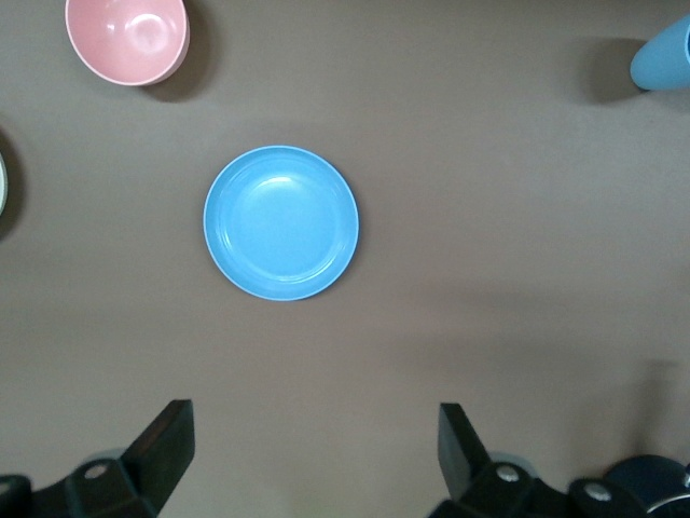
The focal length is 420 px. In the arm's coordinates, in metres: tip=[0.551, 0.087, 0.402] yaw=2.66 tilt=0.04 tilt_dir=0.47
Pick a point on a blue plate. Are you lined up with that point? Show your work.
Blue plate: at (281, 221)
Spot straight below the gripper: (344, 261)
Offset right in the picture ≈ -0.081 m
Offset up in the picture ≈ 0.052 m
Picture right, in the arm's axes = (cos(yaw), sin(yaw)) = (cos(2.66), sin(2.66)) = (-0.886, 0.463)
Picture up, in the arm's axes = (-sin(yaw), cos(yaw)) = (-0.463, -0.886)
Move = offset right × picture right + offset up × picture up = -0.081 × (-0.886, 0.463) + 0.052 × (-0.463, -0.886) = (0.048, -0.084) m
Goal = tip + move = (0.551, 0.087) + (0.048, -0.084) = (0.599, 0.003) m
Length of the move = √(0.048² + (-0.084)²) = 0.097 m
Lined up (within 0.02 m)? 0.097 ≥ 0.02, so no
